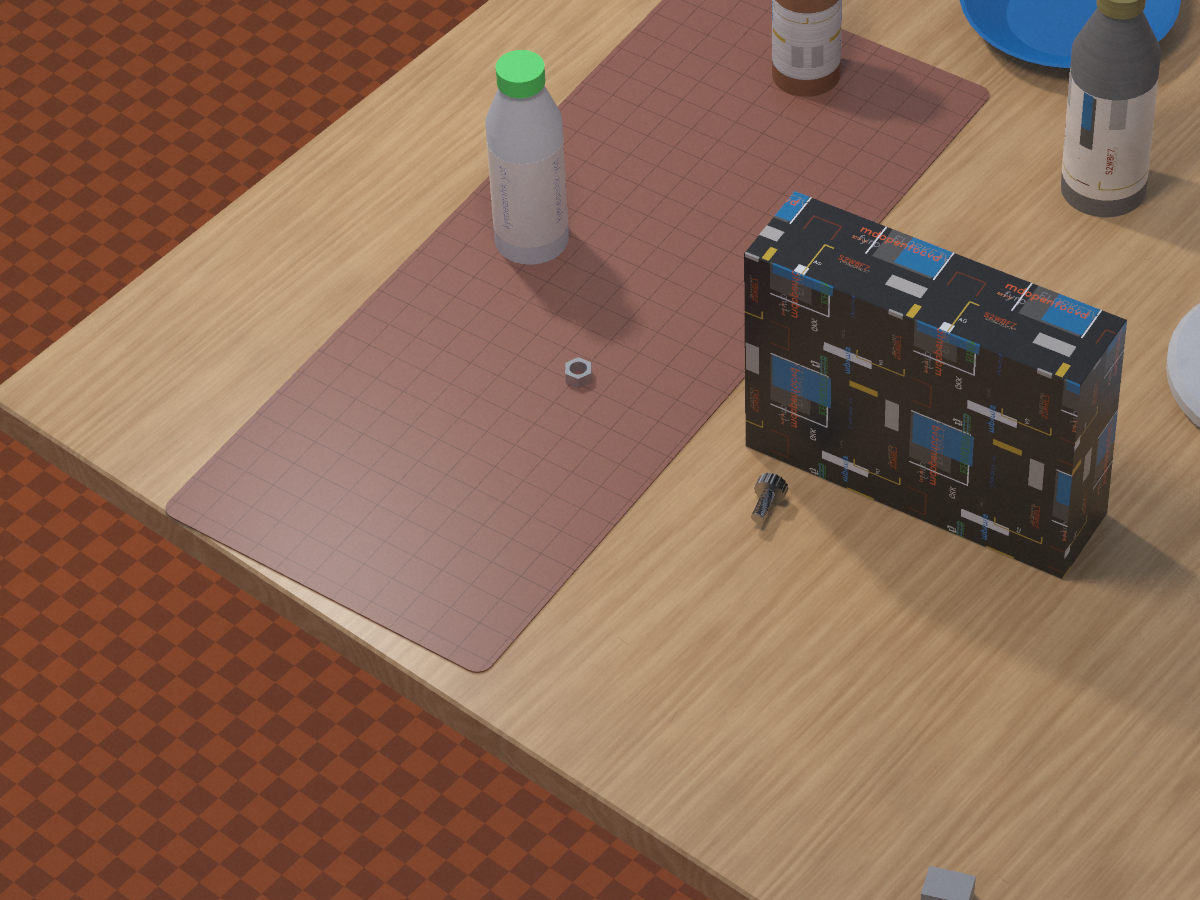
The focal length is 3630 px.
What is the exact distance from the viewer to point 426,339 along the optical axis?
227.4 centimetres

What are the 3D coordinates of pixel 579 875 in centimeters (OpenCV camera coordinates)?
(-1.8, 37.0, 315.1)

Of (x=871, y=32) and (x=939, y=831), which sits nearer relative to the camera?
(x=939, y=831)

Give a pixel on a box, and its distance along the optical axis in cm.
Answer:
(931, 382), 207.0 cm

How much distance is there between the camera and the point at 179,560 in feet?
11.190

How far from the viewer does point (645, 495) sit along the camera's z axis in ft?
7.158

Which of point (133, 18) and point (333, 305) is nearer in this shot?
point (333, 305)

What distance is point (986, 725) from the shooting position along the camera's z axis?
2.055 metres

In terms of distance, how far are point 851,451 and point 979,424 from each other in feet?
0.348

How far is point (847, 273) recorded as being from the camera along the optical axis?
2.068 meters

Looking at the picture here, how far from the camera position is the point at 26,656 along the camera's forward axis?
3.338 meters

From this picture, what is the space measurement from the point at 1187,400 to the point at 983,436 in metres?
0.184

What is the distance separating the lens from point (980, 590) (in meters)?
2.122

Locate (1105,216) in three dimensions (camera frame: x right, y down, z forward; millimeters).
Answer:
(325, -150, 2328)

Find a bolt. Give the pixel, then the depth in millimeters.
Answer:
(768,494), 2162 millimeters

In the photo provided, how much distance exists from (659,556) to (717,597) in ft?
0.154

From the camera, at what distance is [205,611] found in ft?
11.048

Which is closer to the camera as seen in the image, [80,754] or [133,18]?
[80,754]

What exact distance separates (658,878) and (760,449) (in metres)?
1.018
